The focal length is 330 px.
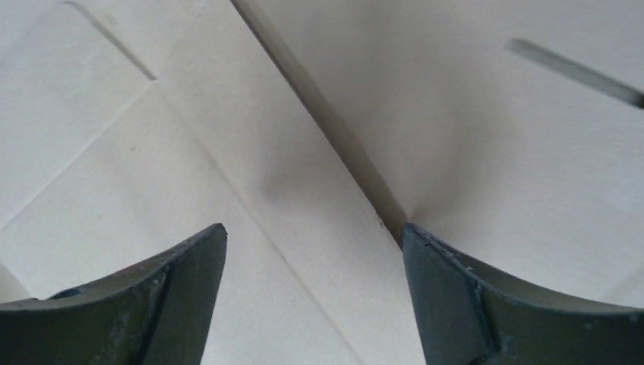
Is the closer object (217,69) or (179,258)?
(179,258)

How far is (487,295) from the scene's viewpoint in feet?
0.246

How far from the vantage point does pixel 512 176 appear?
0.441 feet

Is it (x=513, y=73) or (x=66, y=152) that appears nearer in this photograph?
(x=513, y=73)

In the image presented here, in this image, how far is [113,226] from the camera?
0.684 ft

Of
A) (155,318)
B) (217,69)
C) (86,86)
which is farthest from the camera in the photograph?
(86,86)

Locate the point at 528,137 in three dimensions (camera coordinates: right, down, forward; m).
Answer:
(0.081, -0.019, 0.128)

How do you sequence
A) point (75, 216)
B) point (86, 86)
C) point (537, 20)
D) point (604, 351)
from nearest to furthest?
point (604, 351) < point (537, 20) < point (86, 86) < point (75, 216)

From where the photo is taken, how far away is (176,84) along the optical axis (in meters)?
0.168

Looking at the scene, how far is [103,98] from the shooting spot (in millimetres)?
184

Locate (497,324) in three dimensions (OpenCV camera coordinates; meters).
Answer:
(0.038, 0.030, 0.070)

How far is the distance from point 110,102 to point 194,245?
124mm

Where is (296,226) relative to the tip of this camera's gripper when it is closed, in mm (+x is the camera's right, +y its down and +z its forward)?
(-10, 2, 26)

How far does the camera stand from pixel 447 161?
0.141 meters

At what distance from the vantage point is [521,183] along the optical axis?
0.440 feet

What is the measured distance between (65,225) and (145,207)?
0.234 feet

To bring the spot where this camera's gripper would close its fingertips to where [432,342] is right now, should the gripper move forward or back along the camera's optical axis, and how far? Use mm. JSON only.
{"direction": "back", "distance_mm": 40}

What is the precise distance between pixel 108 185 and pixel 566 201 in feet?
0.791

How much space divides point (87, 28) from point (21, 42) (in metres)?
0.049

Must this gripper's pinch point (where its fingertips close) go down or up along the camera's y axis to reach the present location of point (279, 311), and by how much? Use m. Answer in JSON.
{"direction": "down", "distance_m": 0.054}

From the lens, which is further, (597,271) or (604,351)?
(597,271)

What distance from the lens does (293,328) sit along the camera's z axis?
19.3 centimetres

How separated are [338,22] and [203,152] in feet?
0.315

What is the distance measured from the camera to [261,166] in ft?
0.555

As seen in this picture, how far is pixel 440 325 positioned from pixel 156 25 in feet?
0.592

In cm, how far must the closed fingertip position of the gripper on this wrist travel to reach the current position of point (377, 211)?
3.3

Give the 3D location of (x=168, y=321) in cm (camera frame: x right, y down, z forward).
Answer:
(-4.3, 3.8, 9.2)
